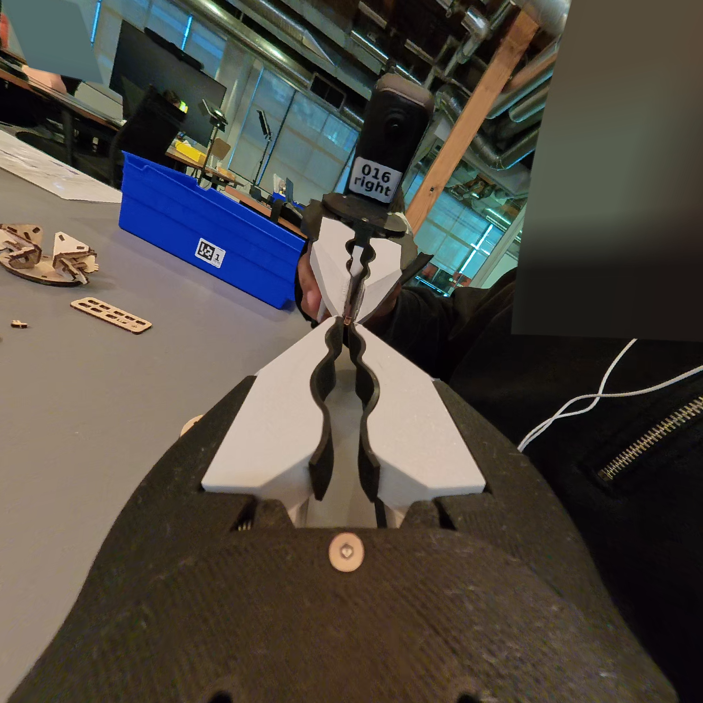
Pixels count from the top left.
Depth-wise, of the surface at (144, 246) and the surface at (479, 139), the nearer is the surface at (144, 246).
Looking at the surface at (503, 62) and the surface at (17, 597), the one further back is the surface at (503, 62).
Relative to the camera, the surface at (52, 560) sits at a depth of 11.3 centimetres.
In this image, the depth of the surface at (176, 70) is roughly 449.0 centimetres.
